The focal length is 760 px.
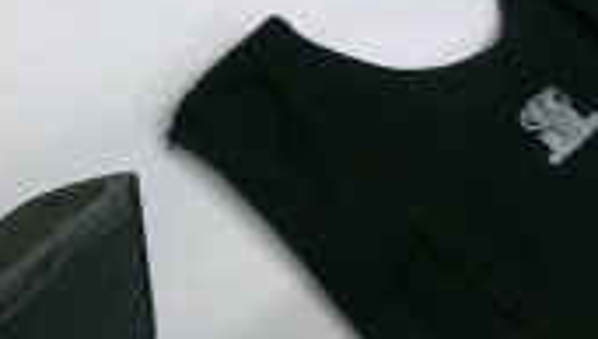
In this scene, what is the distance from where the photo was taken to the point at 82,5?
25.5 centimetres

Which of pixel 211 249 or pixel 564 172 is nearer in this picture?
pixel 211 249

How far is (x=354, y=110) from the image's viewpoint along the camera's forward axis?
246mm

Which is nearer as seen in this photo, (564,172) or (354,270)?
(354,270)

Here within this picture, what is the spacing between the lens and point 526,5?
0.29 meters

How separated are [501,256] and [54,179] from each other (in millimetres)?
129

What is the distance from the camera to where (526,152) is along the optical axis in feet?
0.81

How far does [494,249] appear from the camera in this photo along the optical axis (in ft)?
0.74

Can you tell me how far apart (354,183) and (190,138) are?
50mm

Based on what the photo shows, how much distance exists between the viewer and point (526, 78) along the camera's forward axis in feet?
0.87

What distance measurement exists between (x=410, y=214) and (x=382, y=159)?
0.068 feet

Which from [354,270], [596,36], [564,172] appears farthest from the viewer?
[596,36]

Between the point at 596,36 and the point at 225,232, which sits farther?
the point at 596,36

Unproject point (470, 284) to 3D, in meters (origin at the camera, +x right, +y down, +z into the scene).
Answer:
(0.050, 0.034, 0.219)

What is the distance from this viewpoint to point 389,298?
0.21 metres

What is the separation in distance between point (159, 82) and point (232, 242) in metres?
0.06

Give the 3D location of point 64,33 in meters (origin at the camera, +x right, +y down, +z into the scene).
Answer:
(-0.069, -0.042, 0.248)

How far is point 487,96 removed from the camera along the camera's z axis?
25.8 cm

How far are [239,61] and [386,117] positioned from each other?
0.162 ft

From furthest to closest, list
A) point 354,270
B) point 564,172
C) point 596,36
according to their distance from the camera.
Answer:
1. point 596,36
2. point 564,172
3. point 354,270

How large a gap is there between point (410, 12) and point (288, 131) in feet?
0.25

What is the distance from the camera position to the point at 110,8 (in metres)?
0.26

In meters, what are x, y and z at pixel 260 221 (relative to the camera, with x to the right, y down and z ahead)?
(-0.010, 0.015, 0.224)
